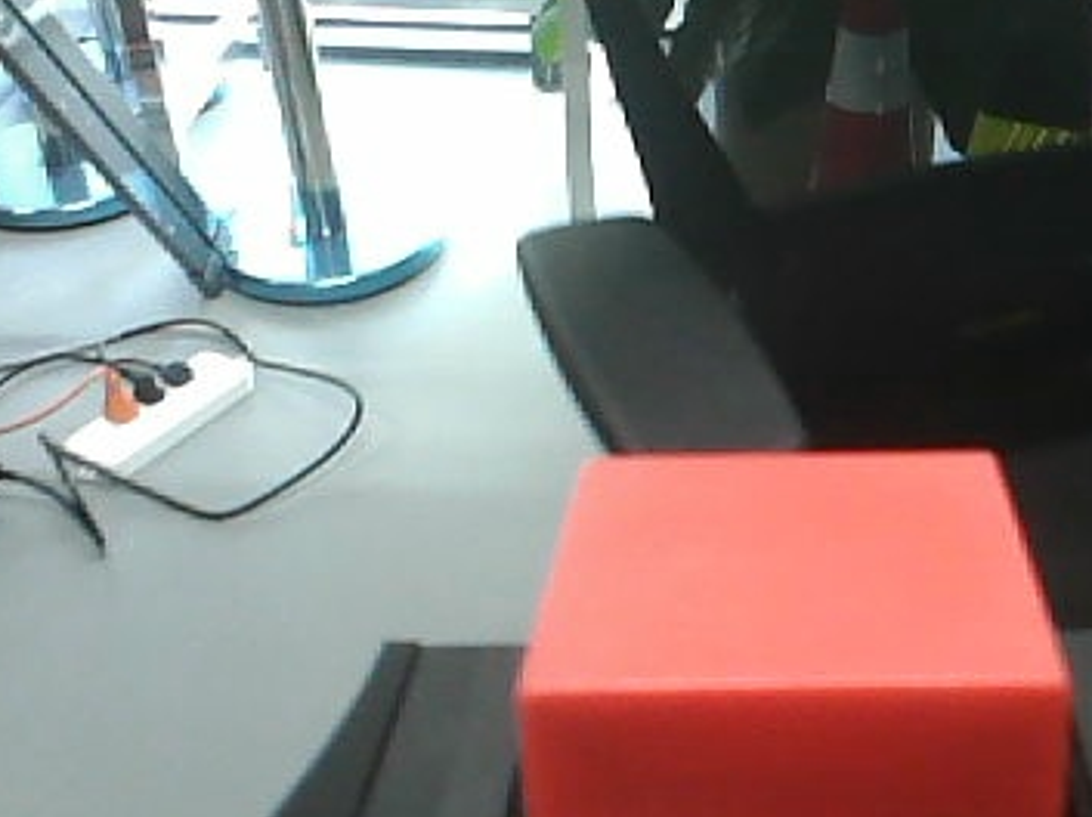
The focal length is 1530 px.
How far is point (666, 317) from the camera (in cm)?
73.5
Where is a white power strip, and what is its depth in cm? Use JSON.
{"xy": [153, 416], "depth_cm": 176.8}
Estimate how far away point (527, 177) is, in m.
2.336
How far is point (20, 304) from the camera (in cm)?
199.7
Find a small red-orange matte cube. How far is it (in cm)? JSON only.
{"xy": [793, 762], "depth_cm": 9.5}
